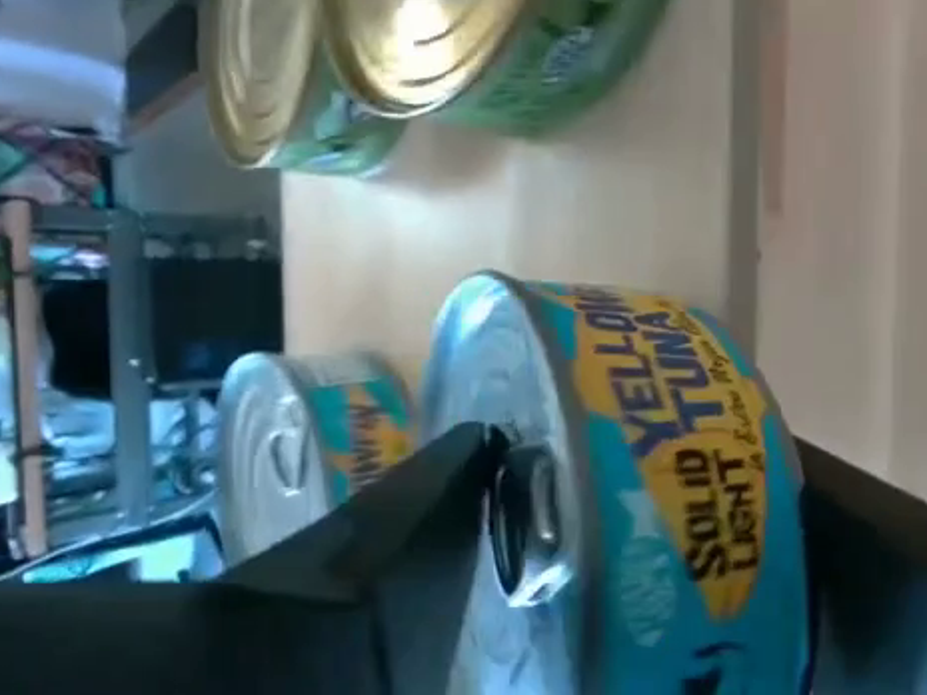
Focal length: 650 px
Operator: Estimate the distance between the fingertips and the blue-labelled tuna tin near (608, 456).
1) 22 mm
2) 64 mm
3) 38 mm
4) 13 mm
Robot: 3
